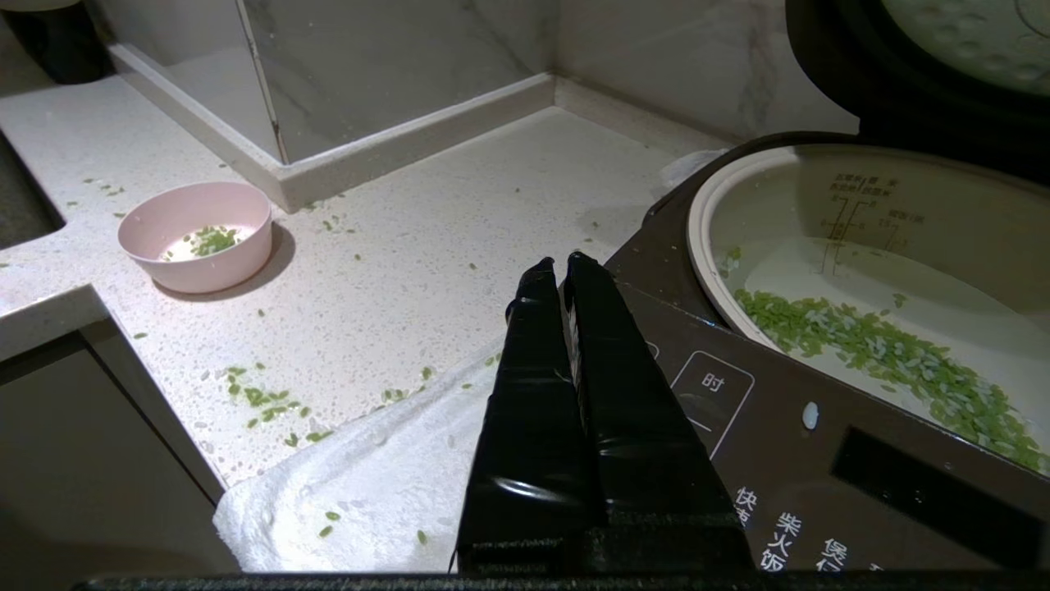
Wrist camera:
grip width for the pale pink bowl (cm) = 12.0
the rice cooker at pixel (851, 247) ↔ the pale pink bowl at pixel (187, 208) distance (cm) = 55.1
